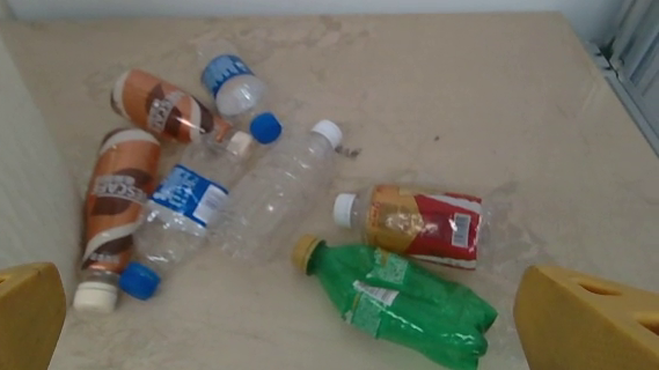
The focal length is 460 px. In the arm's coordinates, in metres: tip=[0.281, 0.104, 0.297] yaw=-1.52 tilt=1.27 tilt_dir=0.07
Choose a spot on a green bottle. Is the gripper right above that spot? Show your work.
Green bottle: pixel (385, 293)
Going straight down, the gripper lands: below the picture
Error right in the picture ~ 0.054 m
Error up in the picture ~ 0.109 m
Picture right, in the arm's axes = (cos(yaw), sin(yaw)) = (cos(-1.52), sin(-1.52)) = (0.051, -0.999)
Picture up, in the arm's axes = (-sin(yaw), cos(yaw)) = (0.999, 0.051)
Move = error right * picture right + error up * picture up = 0.054 * (0.051, -0.999) + 0.109 * (0.999, 0.051) = (0.112, -0.048) m
Target = tip + move = (0.281, 0.104) + (0.112, -0.048) = (0.393, 0.056) m
Distance to move = sqrt(0.112**2 + (-0.048)**2) = 0.122 m
Lined up (within 0.02 m)? 0.122 >= 0.02, so no
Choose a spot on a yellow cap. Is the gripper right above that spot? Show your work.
Yellow cap: pixel (305, 246)
Going straight down, the gripper lands: below the picture
Error right in the picture ~ -0.005 m
Error up in the picture ~ 0.157 m
Picture right, in the arm's axes = (cos(yaw), sin(yaw)) = (cos(-1.52), sin(-1.52)) = (0.051, -0.999)
Picture up, in the arm's axes = (-sin(yaw), cos(yaw)) = (0.999, 0.051)
Move = error right * picture right + error up * picture up = -0.005 * (0.051, -0.999) + 0.157 * (0.999, 0.051) = (0.157, 0.013) m
Target = tip + move = (0.281, 0.104) + (0.157, 0.013) = (0.438, 0.117) m
Distance to move = sqrt(0.157**2 + 0.013**2) = 0.158 m
Lined up (within 0.02 m)? 0.158 >= 0.02, so no
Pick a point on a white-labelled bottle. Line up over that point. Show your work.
White-labelled bottle: pixel (271, 199)
Going straight down, the gripper lands: below the picture
Error right in the picture ~ -0.032 m
Error up in the picture ~ 0.193 m
Picture right, in the arm's axes = (cos(yaw), sin(yaw)) = (cos(-1.52), sin(-1.52)) = (0.051, -0.999)
Picture up, in the arm's axes = (-sin(yaw), cos(yaw)) = (0.999, 0.051)
Move = error right * picture right + error up * picture up = -0.032 * (0.051, -0.999) + 0.193 * (0.999, 0.051) = (0.191, 0.042) m
Target = tip + move = (0.281, 0.104) + (0.191, 0.042) = (0.472, 0.146) m
Distance to move = sqrt(0.191**2 + 0.042**2) = 0.196 m
Lined up to begin with (within 0.02 m)? 0.196 >= 0.02, so no
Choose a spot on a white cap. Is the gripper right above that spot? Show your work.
White cap: pixel (326, 127)
Going straight down, the gripper lands: below the picture
Error right in the picture ~ 0.019 m
Error up in the picture ~ 0.279 m
Picture right, in the arm's axes = (cos(yaw), sin(yaw)) = (cos(-1.52), sin(-1.52)) = (0.051, -0.999)
Picture up, in the arm's axes = (-sin(yaw), cos(yaw)) = (0.999, 0.051)
Move = error right * picture right + error up * picture up = 0.019 * (0.051, -0.999) + 0.279 * (0.999, 0.051) = (0.280, -0.005) m
Target = tip + move = (0.281, 0.104) + (0.280, -0.005) = (0.561, 0.099) m
Distance to move = sqrt(0.280**2 + (-0.005)**2) = 0.280 m
Lined up (within 0.02 m)? 0.280 >= 0.02, so no
